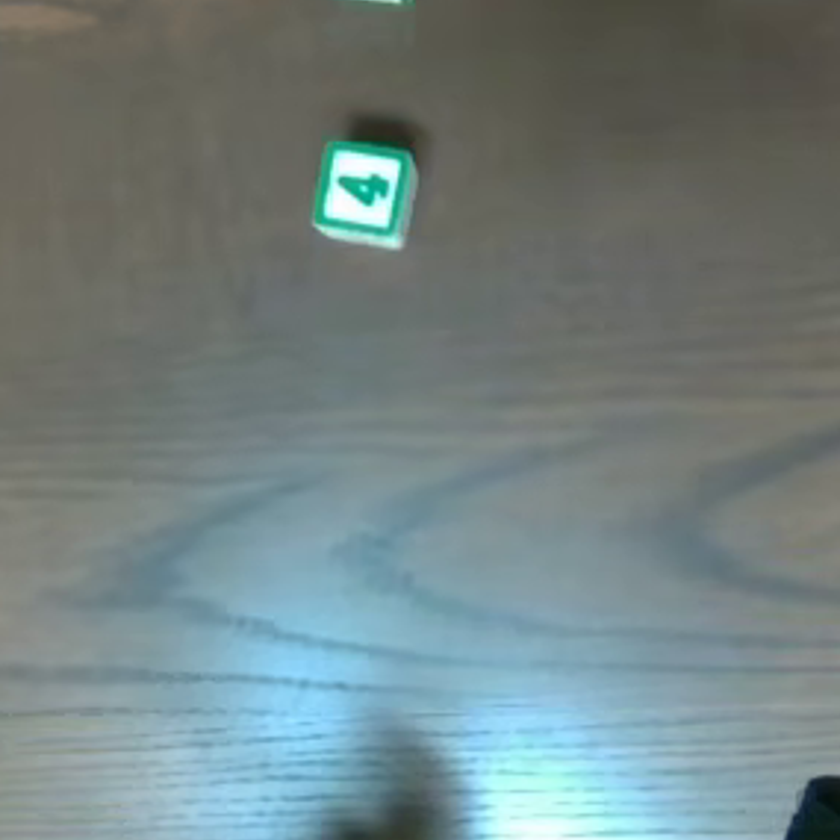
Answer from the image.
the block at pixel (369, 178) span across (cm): 3
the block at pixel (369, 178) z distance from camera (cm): 32
